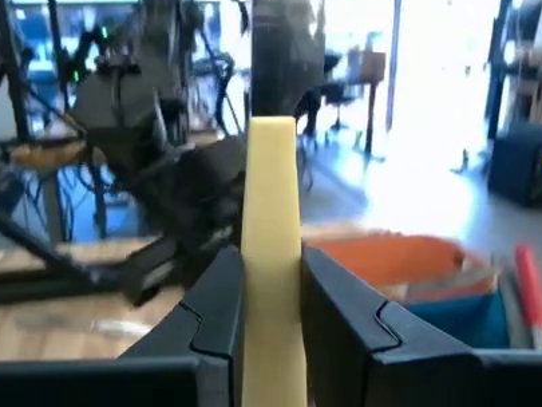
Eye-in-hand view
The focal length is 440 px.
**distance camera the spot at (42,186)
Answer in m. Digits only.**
1.574

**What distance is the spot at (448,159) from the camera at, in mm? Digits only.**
4560

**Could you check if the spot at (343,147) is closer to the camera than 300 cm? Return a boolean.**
False

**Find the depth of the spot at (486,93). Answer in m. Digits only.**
4.160

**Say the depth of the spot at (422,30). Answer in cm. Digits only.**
456.0

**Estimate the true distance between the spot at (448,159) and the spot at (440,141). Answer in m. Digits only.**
0.213

